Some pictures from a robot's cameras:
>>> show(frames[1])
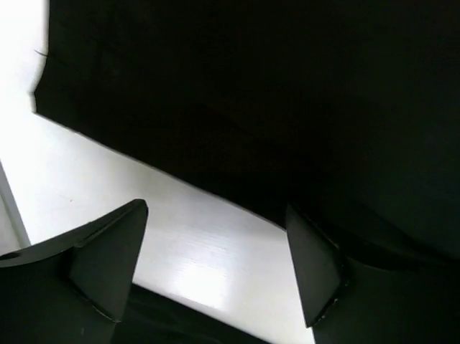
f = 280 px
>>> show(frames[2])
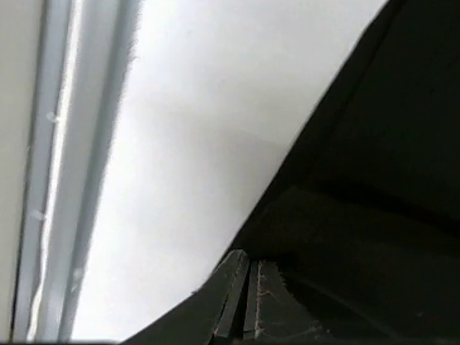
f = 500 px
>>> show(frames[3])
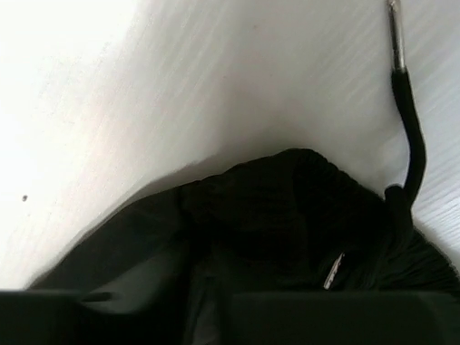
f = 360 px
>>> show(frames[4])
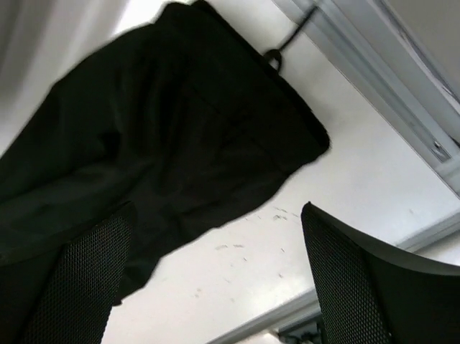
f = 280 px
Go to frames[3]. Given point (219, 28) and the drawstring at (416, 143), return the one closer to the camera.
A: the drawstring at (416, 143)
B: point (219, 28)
B
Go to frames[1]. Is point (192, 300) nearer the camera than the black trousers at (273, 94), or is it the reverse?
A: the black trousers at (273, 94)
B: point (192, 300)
A
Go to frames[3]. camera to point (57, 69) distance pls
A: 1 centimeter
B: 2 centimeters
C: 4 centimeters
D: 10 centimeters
D
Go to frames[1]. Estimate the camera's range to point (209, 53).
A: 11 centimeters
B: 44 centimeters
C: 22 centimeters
A
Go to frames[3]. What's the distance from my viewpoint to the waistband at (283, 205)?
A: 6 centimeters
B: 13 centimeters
B
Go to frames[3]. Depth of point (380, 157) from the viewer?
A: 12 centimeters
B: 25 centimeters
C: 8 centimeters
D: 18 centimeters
A
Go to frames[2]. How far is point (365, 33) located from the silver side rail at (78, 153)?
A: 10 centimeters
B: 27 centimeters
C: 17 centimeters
C
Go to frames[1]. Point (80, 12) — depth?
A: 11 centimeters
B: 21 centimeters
A
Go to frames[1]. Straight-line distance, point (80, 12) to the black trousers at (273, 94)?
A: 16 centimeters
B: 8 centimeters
B
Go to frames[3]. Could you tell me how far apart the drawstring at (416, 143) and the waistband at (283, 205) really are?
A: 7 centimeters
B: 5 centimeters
B
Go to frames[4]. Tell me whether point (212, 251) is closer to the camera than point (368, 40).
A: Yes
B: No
B
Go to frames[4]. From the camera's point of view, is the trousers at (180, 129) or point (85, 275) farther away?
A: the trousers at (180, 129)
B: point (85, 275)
A
